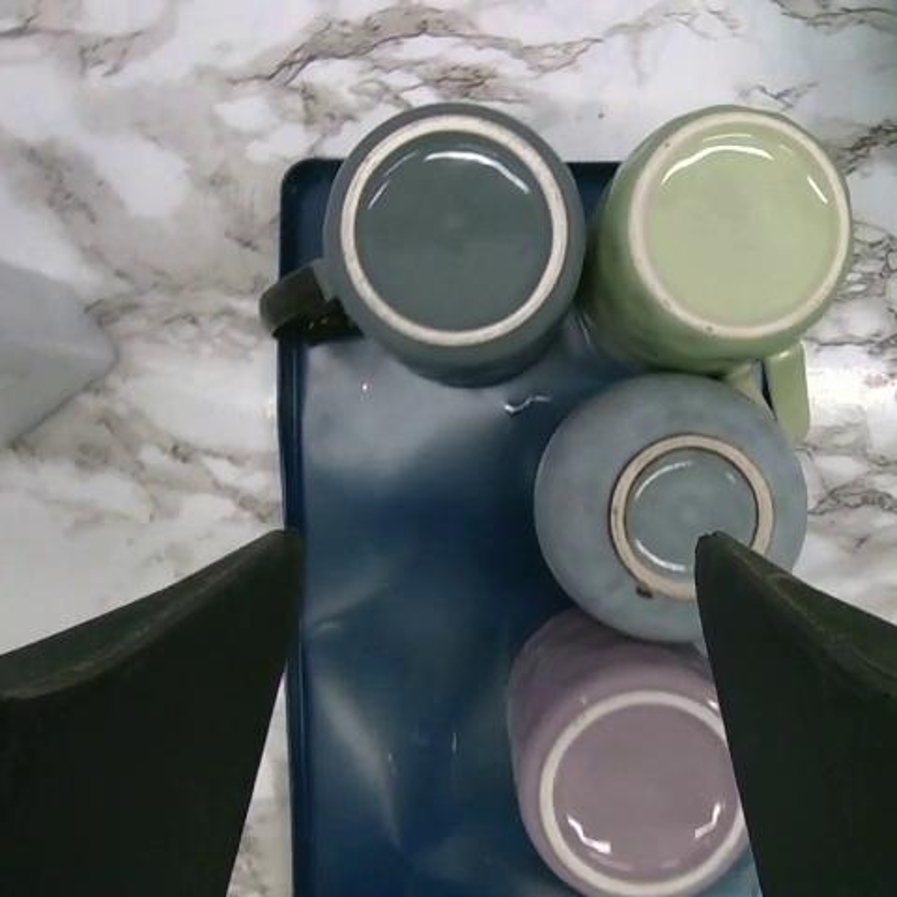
Width-wise, the dark grey mug near (455, 223) comes in at 8.2 cm.
The blue tray near (408, 471) lies at roughly 31.7 cm from the camera.
Looking through the camera, the dark grey mug near (455, 223) is about 22.8 cm away.
